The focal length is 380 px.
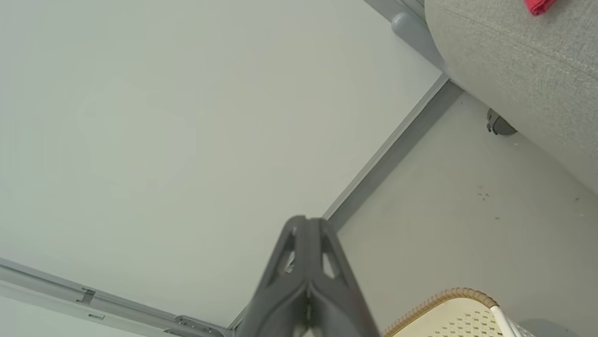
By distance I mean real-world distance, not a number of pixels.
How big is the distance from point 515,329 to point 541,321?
0.180 m

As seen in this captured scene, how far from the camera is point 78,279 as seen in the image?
3.201 feet

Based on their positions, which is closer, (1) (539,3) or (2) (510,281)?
(1) (539,3)

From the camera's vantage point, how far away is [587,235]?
49.0cm

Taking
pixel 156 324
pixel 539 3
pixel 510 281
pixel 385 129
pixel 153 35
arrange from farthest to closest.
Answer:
pixel 156 324
pixel 385 129
pixel 153 35
pixel 510 281
pixel 539 3

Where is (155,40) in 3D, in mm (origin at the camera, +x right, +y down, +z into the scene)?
(-266, -234, 718)

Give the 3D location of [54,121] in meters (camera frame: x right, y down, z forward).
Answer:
(-0.495, -0.095, 0.768)

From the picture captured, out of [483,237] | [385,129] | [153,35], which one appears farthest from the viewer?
[385,129]

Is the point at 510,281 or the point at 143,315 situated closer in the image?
the point at 510,281

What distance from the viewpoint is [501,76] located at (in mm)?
336

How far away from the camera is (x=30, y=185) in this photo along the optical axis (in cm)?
83.0

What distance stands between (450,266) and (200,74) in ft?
1.915

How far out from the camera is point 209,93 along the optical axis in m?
0.776

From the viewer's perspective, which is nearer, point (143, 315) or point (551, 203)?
point (551, 203)

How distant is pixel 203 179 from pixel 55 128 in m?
0.315

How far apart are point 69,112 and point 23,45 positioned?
139 mm

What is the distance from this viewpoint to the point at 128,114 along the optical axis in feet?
2.555

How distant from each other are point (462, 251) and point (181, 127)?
595 mm

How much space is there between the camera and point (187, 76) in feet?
2.475

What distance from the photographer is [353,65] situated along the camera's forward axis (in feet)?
2.551

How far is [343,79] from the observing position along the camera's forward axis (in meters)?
0.789

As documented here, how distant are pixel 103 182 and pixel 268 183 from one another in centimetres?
36.8

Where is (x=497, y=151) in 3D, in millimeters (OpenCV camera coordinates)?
(352, -29, 684)
